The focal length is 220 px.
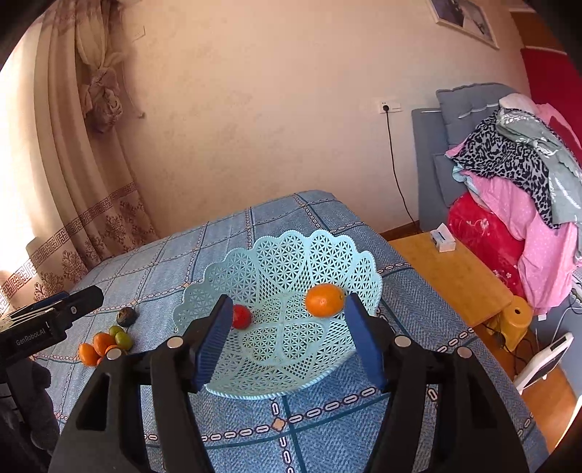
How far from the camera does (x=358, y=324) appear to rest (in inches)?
3.71

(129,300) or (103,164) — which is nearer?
(129,300)

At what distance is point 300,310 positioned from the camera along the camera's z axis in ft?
0.80

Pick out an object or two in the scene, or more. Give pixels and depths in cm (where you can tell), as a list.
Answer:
- pale blue lattice basket (284, 244): 29.7 cm
- yellow stool (517, 320)
- red tomato (242, 316): 23.8 cm
- small white box (442, 240): 85.2 cm
- wooden side table (455, 277): 71.5 cm

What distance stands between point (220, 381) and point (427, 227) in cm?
160.9

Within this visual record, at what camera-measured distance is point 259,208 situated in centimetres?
55.1

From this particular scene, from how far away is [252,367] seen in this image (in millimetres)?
192

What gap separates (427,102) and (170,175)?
65.78 inches

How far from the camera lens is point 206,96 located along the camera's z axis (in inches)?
36.02

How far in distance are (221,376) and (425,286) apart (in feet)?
0.77

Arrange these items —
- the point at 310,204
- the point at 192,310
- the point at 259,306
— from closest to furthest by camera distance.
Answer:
the point at 192,310 → the point at 259,306 → the point at 310,204

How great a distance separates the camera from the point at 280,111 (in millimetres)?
1024

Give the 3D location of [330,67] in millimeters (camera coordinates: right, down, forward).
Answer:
(229, -942, 940)

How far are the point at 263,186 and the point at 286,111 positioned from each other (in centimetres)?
43.2

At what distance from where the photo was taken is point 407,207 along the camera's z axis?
4.611ft

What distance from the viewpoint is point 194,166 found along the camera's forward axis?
3.522 feet

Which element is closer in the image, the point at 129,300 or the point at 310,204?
the point at 129,300

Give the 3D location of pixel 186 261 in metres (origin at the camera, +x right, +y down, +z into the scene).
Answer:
(-0.204, 0.043, 0.415)
